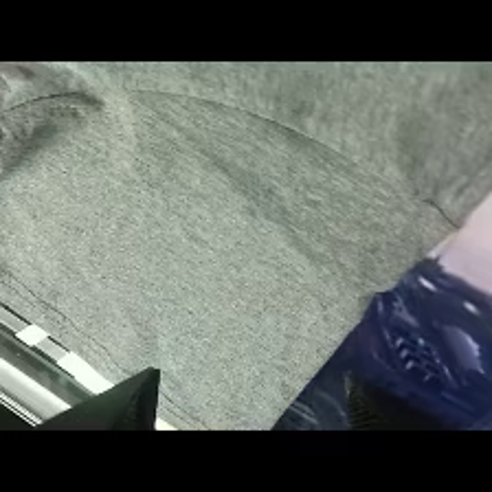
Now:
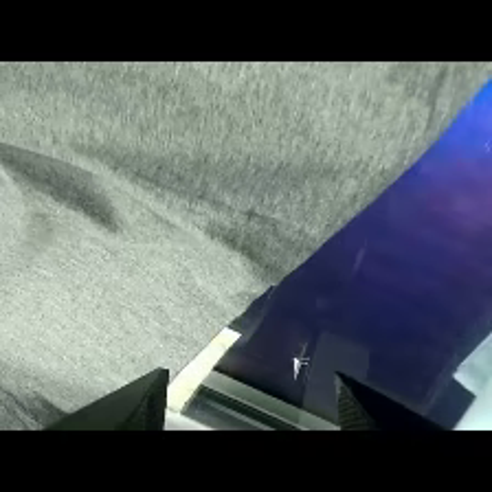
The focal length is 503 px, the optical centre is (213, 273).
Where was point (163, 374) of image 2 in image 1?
on the gripper
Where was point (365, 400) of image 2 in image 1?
on the gripper
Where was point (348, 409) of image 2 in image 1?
on the gripper
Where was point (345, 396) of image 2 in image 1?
on the gripper
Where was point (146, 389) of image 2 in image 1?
on the gripper
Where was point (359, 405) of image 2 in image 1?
on the gripper
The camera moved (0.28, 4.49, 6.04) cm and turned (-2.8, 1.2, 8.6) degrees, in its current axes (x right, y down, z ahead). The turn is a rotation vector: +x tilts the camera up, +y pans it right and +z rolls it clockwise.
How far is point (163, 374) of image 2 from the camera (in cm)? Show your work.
In image 1: it moves with the camera, so can't triangulate
Estimated depth ≈ 15.9 cm
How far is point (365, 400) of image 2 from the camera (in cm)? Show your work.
In image 1: it moves with the camera, so can't triangulate
Estimated depth ≈ 13.4 cm
